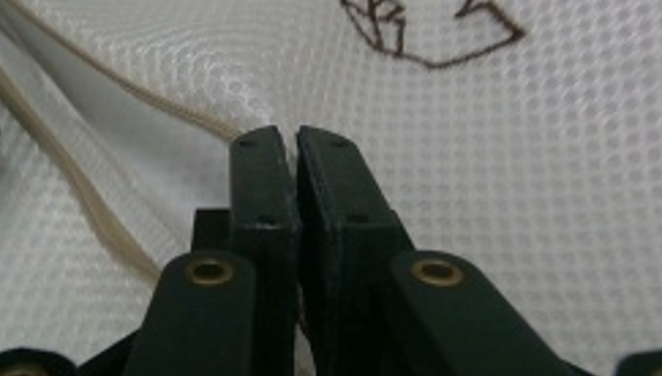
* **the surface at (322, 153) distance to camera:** 4 inches.
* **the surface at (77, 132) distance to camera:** 5 inches.
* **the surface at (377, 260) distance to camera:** 3 inches.
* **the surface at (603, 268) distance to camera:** 4 inches.
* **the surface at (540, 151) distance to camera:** 5 inches.
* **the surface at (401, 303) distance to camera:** 3 inches.
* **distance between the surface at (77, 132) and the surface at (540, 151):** 4 inches.
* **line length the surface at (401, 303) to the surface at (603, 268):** 2 inches.
